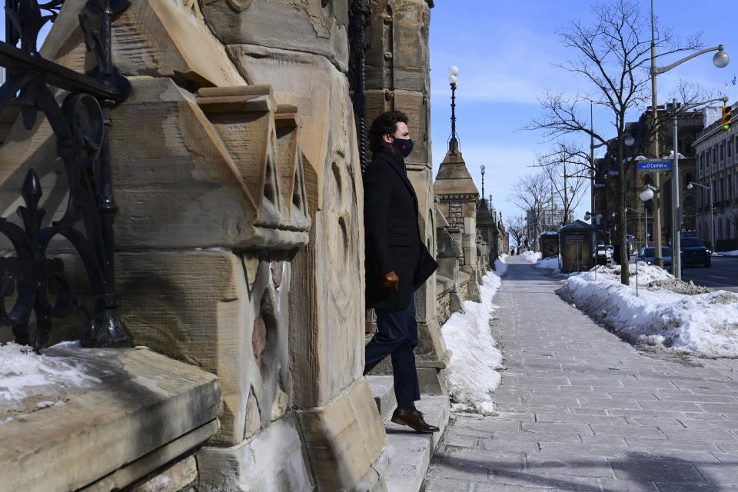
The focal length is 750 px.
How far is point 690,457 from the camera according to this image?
4.96 m

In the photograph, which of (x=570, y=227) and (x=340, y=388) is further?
(x=570, y=227)

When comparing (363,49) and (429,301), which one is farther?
(429,301)

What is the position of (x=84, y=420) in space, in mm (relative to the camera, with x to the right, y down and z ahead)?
(-637, 389, 1686)

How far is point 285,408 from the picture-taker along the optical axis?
2.78 meters

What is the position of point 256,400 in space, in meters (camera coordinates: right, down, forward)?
(-0.38, 0.52, 2.52)

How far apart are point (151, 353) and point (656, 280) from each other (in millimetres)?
18619

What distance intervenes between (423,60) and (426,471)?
3542 mm

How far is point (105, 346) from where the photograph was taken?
229 cm

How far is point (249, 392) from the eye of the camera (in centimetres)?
246

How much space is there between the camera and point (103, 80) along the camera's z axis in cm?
231

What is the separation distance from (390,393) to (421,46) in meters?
2.96

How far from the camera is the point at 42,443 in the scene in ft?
4.97

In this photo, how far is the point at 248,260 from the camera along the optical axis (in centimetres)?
240

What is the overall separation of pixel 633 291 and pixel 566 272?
17972 mm

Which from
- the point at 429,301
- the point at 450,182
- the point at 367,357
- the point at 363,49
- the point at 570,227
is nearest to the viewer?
the point at 367,357

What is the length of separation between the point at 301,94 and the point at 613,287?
1479cm

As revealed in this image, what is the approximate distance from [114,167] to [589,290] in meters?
17.5

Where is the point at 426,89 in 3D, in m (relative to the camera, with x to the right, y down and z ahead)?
(0.50, -1.37, 6.58)

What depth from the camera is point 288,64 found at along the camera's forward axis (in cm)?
299

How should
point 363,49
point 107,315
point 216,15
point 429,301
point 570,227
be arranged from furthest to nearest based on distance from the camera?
1. point 570,227
2. point 429,301
3. point 363,49
4. point 216,15
5. point 107,315

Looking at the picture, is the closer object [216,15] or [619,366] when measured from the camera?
[216,15]

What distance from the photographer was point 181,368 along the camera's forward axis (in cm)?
227
